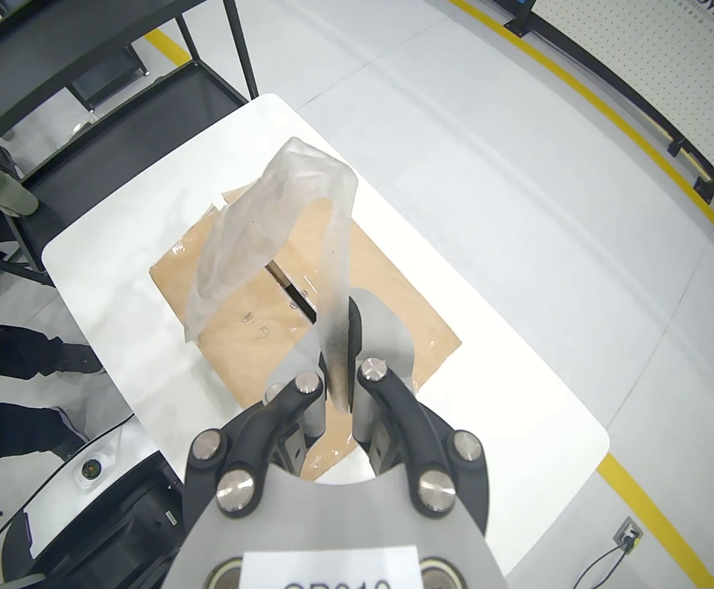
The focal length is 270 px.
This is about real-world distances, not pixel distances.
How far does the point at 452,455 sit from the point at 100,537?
3.327 feet

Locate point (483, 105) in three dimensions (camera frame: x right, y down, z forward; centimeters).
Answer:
(73.8, -104.3, 138.8)

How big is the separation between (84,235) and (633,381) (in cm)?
188.2

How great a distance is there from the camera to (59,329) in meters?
1.022

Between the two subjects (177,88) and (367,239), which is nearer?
(367,239)

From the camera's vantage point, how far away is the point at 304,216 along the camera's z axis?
0.327 m

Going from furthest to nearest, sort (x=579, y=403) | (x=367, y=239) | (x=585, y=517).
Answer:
(x=585, y=517) > (x=579, y=403) > (x=367, y=239)

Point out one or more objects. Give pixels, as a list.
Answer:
- tape strip (300,303)

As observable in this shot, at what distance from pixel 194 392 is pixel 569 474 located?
0.636 meters

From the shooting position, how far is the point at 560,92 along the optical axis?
1435mm

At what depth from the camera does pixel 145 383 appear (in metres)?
0.444

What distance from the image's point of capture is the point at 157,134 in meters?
0.787

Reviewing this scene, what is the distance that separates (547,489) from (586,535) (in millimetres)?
929

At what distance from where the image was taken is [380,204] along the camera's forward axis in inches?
21.02

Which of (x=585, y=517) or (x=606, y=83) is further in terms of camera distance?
(x=606, y=83)

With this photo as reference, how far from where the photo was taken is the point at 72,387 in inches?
38.90

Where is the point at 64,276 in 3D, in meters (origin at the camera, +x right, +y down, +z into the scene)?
(-0.529, -0.040, 0.478)

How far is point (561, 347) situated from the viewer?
3.586ft
